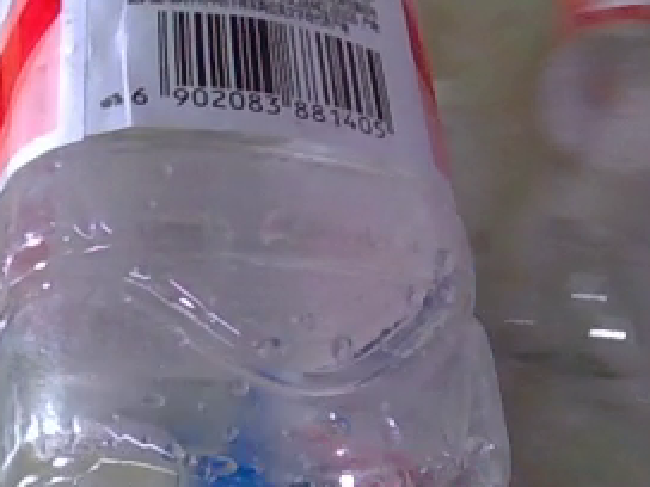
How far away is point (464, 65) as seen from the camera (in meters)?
0.360

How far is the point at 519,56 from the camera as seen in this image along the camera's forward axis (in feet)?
1.216

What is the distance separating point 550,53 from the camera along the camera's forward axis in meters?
0.375

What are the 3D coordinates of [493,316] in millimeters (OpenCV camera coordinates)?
(54, 24, 302)

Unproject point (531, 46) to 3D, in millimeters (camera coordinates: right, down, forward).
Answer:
(79, -75, 375)

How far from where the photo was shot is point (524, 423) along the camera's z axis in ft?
0.928

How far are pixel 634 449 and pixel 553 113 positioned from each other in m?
0.126

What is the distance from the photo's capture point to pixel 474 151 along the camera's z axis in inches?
13.31

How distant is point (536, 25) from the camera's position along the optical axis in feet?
1.254

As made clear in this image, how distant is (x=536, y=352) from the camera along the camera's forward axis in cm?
29.8

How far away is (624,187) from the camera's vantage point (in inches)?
13.64

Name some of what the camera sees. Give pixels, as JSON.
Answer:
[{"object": "red-labelled bottle", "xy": [218, 325]}]
